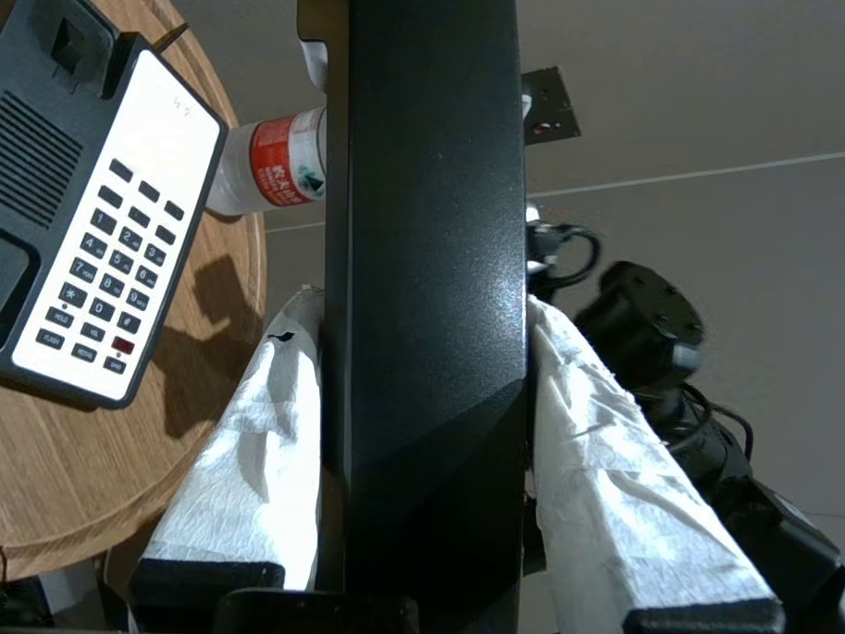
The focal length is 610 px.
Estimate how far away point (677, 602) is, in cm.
6.0
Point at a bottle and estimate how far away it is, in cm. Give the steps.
Pixel: (270, 174)
Edges: (259, 122), (274, 208)
Size in the image = √((274 - 259)² + (208 - 122)²) = 87 px
True size ≈ 6.0 cm
Depth = focal length × true size / size in the image = 610 × 6.0 / 87 = 42.1 cm
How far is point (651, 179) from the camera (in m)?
0.942
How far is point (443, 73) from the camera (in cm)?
9.7
